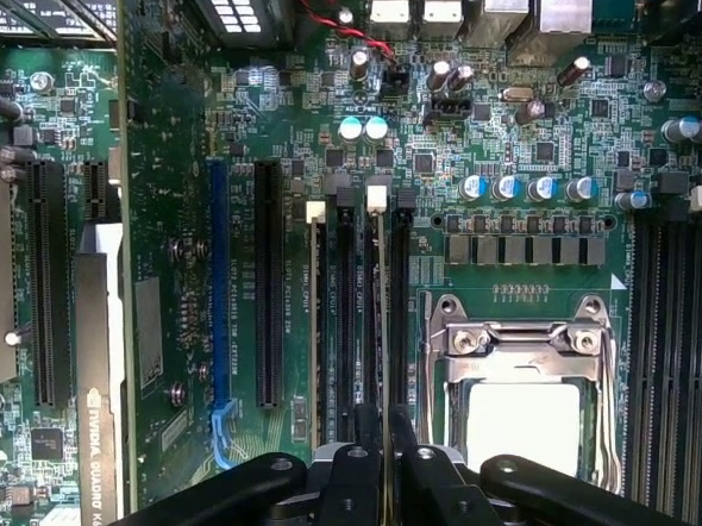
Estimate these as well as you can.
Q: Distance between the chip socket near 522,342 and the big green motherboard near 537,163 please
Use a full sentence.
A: Measured point to point, the chip socket near 522,342 and the big green motherboard near 537,163 are 6.8 centimetres apart.
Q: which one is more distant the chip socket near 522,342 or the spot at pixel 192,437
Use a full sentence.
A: Seen from the camera, of the chip socket near 522,342 and the spot at pixel 192,437 the further one is the chip socket near 522,342.
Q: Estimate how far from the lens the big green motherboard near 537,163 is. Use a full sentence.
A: The estimated depth of the big green motherboard near 537,163 from the camera is 17.8 centimetres.
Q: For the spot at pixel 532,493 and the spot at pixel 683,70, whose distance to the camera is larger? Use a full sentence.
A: Of the spot at pixel 532,493 and the spot at pixel 683,70, the more remote from the camera is the spot at pixel 683,70.
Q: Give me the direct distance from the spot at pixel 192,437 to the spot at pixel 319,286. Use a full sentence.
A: The vector from the spot at pixel 192,437 to the spot at pixel 319,286 has a length of 6.6 centimetres.
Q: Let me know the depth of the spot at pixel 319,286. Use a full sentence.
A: The distance between the lens and the spot at pixel 319,286 is 17.0 centimetres.
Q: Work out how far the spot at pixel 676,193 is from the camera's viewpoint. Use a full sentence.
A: The camera is separated from the spot at pixel 676,193 by 17.5 centimetres.
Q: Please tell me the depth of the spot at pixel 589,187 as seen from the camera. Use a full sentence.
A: From the look of it, the spot at pixel 589,187 is 17.1 centimetres from the camera.
